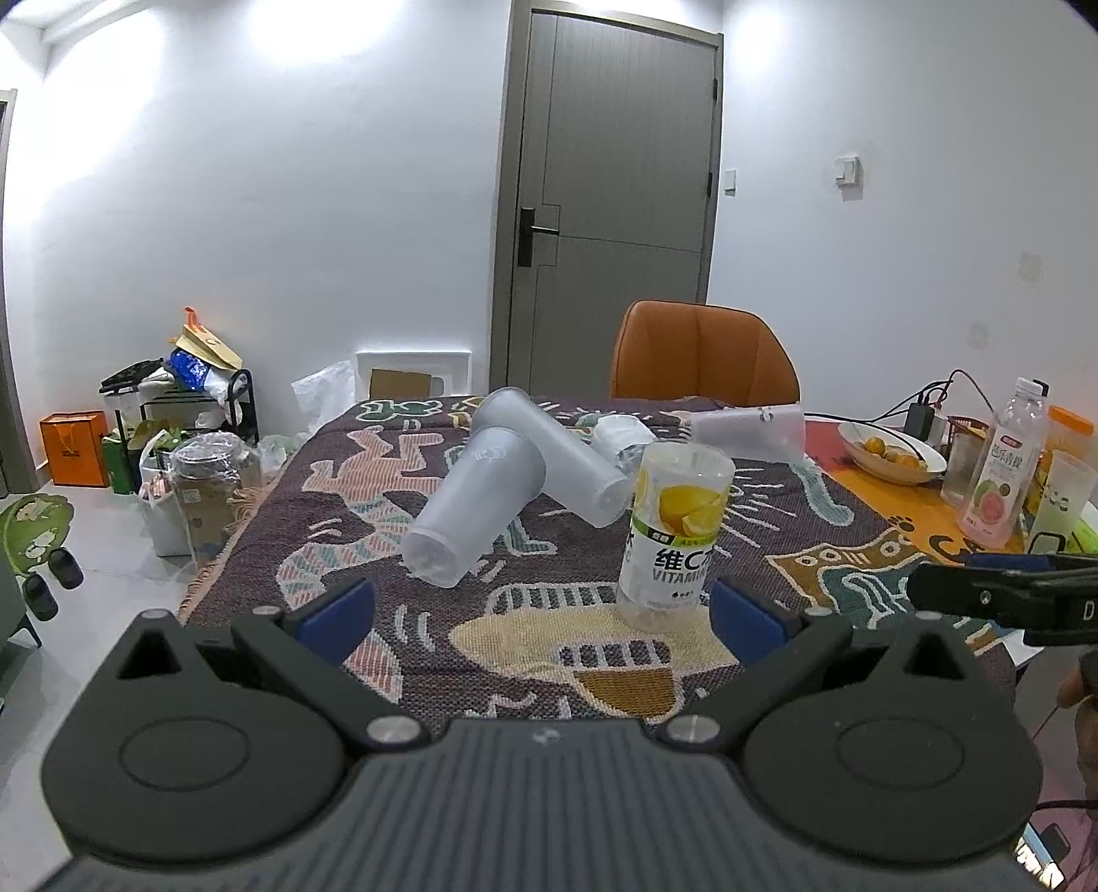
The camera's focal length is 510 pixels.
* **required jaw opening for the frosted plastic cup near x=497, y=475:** 6.5 cm
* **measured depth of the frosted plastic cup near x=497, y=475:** 42.9 cm
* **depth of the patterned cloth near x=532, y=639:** 33.3 cm
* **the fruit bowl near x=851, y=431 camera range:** 74.6 cm
